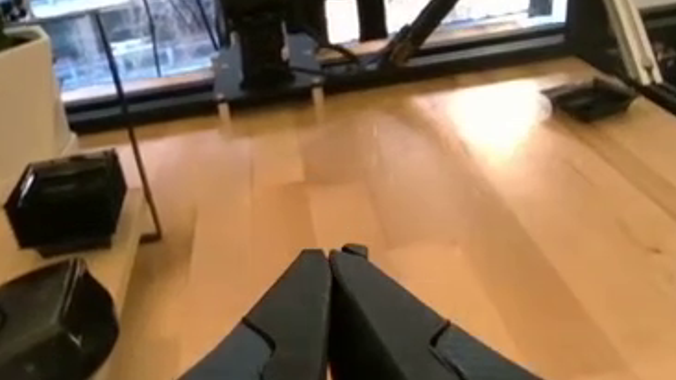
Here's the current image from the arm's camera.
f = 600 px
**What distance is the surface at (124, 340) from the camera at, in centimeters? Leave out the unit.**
36.5

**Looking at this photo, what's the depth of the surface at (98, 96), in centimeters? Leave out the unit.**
70.2

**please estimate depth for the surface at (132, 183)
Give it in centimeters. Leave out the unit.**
54.6

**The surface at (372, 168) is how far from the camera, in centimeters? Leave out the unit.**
52.8

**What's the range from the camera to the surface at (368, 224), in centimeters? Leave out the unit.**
45.4

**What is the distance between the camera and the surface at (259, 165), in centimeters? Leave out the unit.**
55.7

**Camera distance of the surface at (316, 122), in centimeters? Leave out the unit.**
62.4

